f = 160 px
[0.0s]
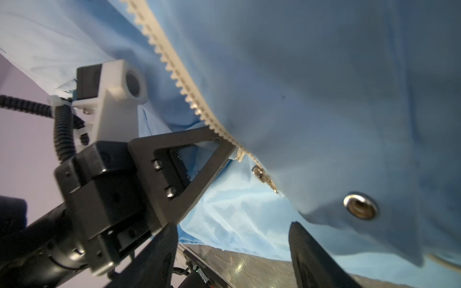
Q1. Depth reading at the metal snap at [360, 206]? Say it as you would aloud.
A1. Seven centimetres.

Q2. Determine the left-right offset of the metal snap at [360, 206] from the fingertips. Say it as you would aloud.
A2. Five centimetres to the right.

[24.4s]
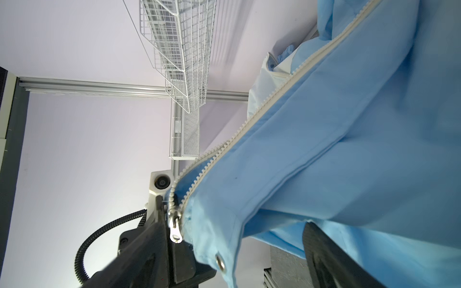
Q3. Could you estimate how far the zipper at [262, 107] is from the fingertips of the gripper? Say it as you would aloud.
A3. Eight centimetres.

